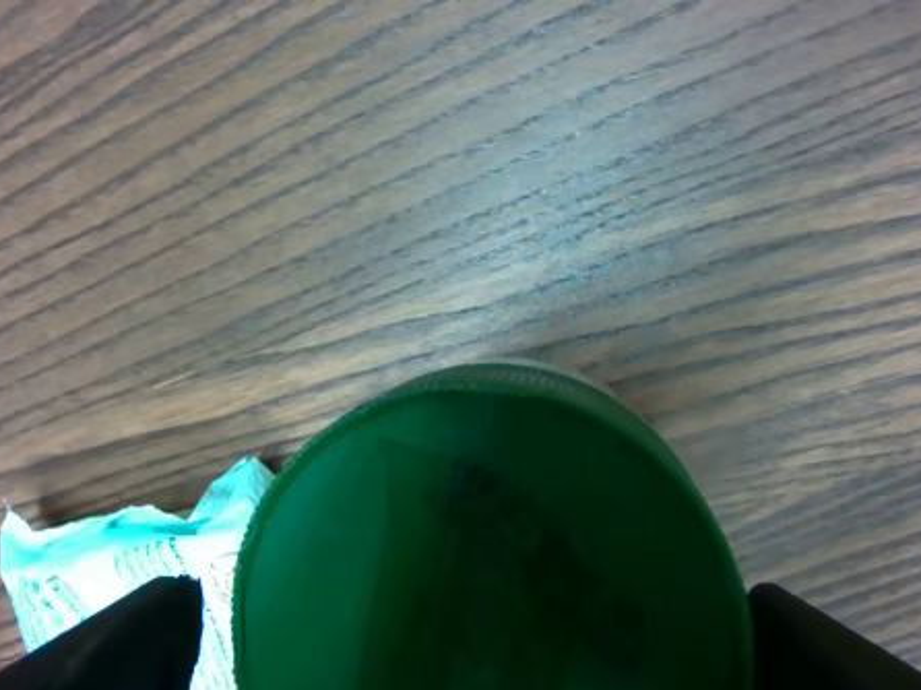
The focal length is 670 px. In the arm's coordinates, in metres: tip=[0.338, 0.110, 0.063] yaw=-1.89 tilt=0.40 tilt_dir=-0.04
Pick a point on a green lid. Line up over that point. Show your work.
Green lid: pixel (488, 540)
Where the gripper would land: (469, 615)
Gap right in the image ≈ 0.004 m
Gap up in the image ≈ 0.015 m
Image right, in the arm's axes = (cos(yaw), sin(yaw)) = (cos(-1.89), sin(-1.89)) = (-0.314, -0.949)
Image up, in the arm's axes = (-sin(yaw), cos(yaw)) = (0.949, -0.314)
Move = gap right * image right + gap up * image up = 0.004 * (-0.314, -0.949) + 0.015 * (0.949, -0.314) = (0.013, -0.009) m
New position = tip + move = (0.338, 0.110) + (0.013, -0.009) = (0.351, 0.101) m
Length of the move = sqrt(0.013^2 + (-0.009)^2) = 0.016 m
Lined up before moving (within 0.02 m)? 0.016 < 0.02, so yes
